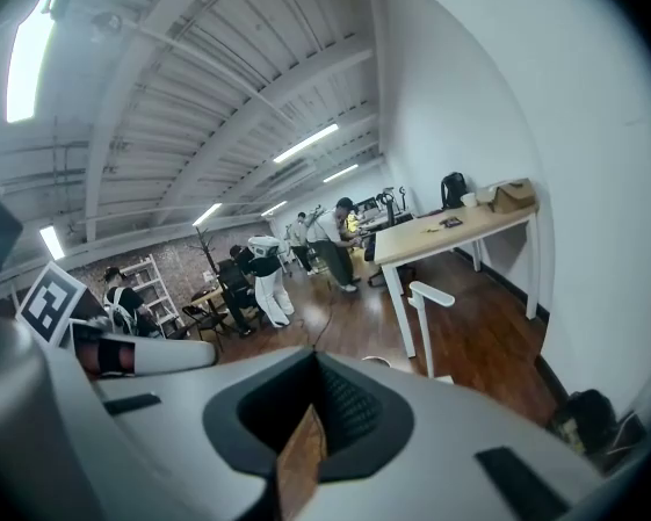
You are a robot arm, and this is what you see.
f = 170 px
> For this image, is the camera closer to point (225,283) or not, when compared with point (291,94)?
No.
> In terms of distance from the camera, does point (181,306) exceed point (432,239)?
Yes.
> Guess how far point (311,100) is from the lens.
2.20 metres or so.
